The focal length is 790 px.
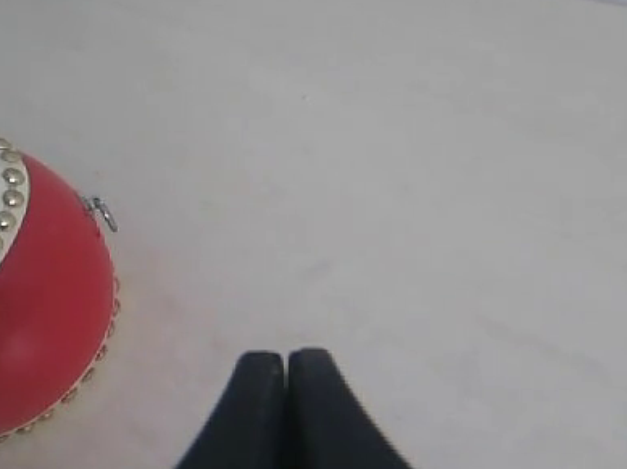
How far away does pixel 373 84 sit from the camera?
1.496 ft

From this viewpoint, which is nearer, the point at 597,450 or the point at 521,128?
the point at 597,450

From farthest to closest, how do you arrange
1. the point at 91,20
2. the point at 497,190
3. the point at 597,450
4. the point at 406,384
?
the point at 91,20 → the point at 497,190 → the point at 406,384 → the point at 597,450

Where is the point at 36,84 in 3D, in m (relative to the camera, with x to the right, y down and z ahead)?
(-0.198, -0.107, 0.556)

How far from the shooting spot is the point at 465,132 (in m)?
0.42

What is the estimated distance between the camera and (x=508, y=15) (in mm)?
458

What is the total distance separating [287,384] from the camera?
0.10 meters

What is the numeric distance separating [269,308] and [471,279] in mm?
95

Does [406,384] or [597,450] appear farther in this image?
[406,384]

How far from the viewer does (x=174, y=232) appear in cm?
43.2

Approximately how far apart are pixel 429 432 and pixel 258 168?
0.18 meters

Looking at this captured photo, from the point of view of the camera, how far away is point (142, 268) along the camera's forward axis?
16.68 inches

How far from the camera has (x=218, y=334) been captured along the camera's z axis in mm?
384

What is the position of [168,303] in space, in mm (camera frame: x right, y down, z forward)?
(-74, 35, 404)

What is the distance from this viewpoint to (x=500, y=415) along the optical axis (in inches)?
12.70

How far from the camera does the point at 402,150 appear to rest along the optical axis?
420mm

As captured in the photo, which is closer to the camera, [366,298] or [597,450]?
[597,450]

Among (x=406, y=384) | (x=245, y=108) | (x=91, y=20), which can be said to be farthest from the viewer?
(x=91, y=20)

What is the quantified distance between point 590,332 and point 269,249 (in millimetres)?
156

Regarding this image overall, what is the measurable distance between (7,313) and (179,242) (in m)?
0.12

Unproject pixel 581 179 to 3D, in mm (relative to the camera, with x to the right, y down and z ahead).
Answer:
(124, -26, 378)

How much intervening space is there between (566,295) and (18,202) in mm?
235

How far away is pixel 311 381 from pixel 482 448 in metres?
0.23
